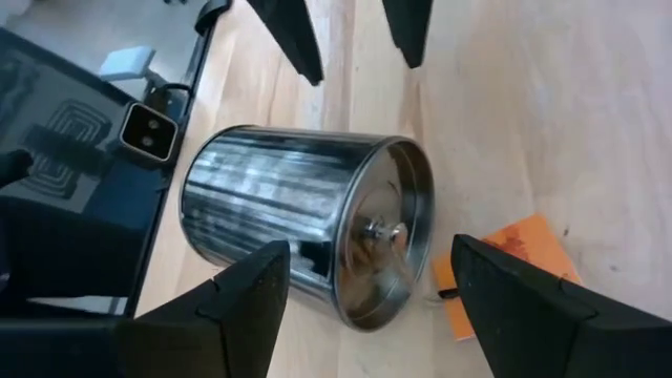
i need the depth for the spot at (649, 27)
Give it in inches. Leave out the unit.
5.9

i need the depth for the spot at (522, 329)
Give it in inches. Leave out the unit.
2.8

i need the depth for the spot at (392, 120)
Give it in inches. Leave out the unit.
8.1

